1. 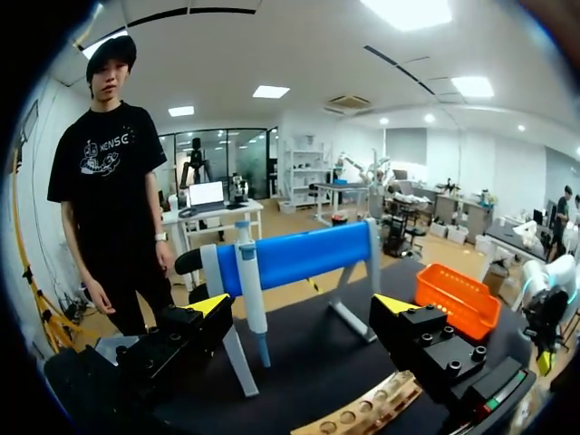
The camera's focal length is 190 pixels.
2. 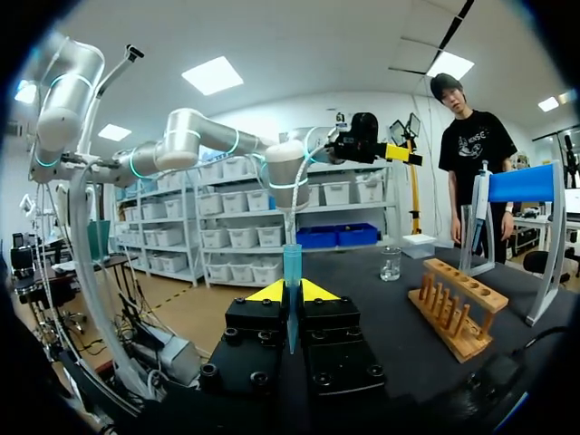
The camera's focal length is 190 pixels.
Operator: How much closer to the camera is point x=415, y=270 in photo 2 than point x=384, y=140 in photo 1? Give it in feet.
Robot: 16.5 ft
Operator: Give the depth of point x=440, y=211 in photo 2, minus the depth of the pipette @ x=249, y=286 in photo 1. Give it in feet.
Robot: 6.4 ft
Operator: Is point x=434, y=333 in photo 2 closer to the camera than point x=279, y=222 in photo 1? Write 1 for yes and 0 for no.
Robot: 1
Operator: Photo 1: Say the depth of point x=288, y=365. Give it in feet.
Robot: 1.0 ft
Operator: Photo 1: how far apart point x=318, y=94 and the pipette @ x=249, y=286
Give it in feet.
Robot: 13.4 ft
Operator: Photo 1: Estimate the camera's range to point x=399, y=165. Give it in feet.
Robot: 17.0 ft
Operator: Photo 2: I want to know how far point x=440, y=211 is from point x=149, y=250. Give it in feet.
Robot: 15.6 ft
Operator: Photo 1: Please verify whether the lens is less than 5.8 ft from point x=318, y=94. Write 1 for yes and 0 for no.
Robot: 0
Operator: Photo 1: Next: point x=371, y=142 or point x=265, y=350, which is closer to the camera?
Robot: point x=265, y=350
